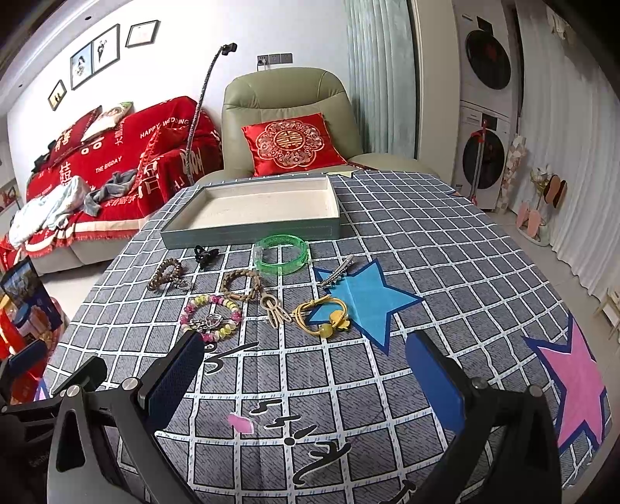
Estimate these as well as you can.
the spot at x=216, y=255 depth (from camera): 331 millimeters.
viewer distance to the spot at x=329, y=399: 167 millimeters.
the spot at x=102, y=280 distance from viewpoint: 309 millimeters.
the spot at x=424, y=252 distance to camera: 308 millimeters.
the spot at x=288, y=430 camera range: 147 millimeters.
more distant: the spot at x=166, y=300 or the spot at x=323, y=351: The spot at x=166, y=300.
